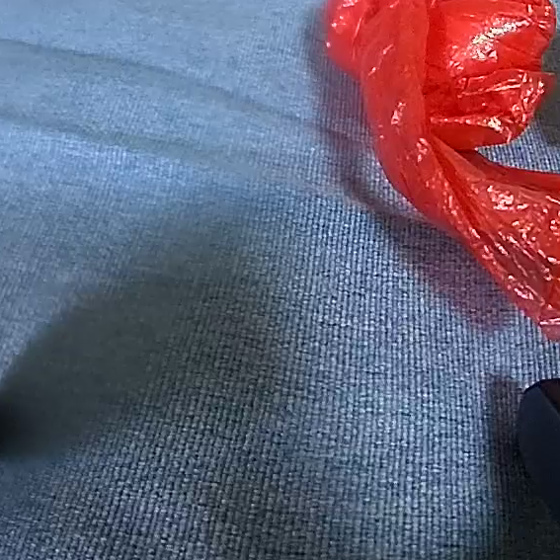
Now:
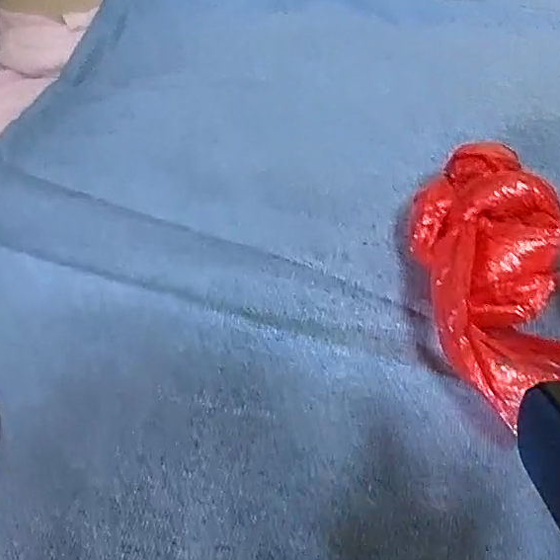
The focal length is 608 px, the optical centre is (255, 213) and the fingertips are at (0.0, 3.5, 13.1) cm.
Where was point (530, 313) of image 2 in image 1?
[512, 129]
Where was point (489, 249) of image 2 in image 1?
[448, 29]
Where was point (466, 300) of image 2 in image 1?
[419, 93]
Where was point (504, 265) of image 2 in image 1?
[472, 51]
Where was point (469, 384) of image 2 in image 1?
[429, 223]
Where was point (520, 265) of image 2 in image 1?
[496, 52]
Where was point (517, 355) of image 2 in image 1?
[499, 185]
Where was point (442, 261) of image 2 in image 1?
[378, 43]
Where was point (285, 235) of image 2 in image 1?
[150, 40]
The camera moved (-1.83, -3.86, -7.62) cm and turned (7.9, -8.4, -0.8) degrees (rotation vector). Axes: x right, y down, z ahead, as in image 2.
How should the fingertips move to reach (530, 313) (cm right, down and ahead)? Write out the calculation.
Match in image 1: (512, 129)
Lens distortion: too large to triangulate
Estimated depth ≈ 20.7 cm
Right of the camera ≈ 10.2 cm
Down from the camera ≈ 3.7 cm
From the fingertips = (right, down, depth) − fingertips = (10.2, 3.7, 20.7) − (0.0, 3.5, 13.1) = (10.2, 0.2, 7.6) cm
Would closing now pinch that exact spot? no
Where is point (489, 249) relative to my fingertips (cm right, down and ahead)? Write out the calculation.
Match in image 1: (448, 29)
Lens distortion: too large to triangulate
Estimated depth ≈ 21.1 cm
Right of the camera ≈ 8.6 cm
Down from the camera ≈ 1.3 cm
From the fingertips = (right, down, depth) − fingertips = (8.6, 1.3, 21.1) − (0.0, 3.5, 13.1) = (8.6, -2.2, 8.0) cm
Would closing now pinch that exact spot? no
